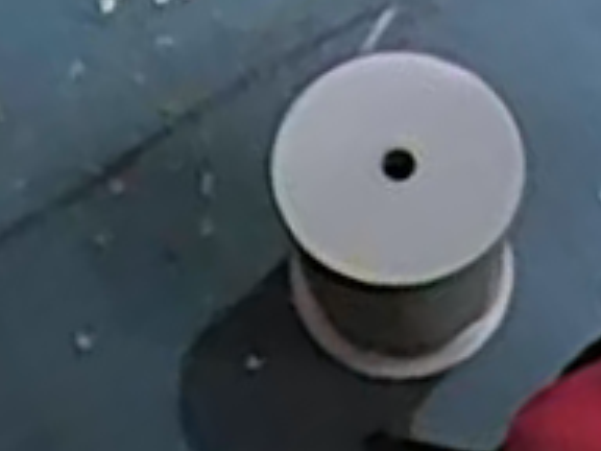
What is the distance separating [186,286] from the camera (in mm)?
1203

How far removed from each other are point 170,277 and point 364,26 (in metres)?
0.19

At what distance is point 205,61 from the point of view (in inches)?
47.87

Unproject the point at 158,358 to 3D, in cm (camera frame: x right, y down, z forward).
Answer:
(-8.0, 7.5, 118.8)

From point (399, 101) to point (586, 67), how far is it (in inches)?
7.20

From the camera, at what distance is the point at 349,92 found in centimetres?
106.5

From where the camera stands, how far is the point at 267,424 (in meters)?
1.13

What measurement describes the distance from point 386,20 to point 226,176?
13.9cm

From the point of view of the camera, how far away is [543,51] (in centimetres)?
120.8

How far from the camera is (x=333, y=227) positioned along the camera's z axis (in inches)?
40.64

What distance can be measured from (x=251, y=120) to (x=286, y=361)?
157mm

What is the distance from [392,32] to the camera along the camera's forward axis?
1250mm

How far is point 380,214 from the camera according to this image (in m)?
1.03

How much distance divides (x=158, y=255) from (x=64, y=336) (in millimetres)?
71

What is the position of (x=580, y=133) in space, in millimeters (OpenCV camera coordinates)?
(161, -53, 1184)

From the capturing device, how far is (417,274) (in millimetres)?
1023

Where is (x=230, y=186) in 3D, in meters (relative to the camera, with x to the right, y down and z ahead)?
(-0.041, -0.023, 1.224)

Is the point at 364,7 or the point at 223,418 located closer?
the point at 223,418

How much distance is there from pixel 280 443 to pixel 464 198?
18.2cm
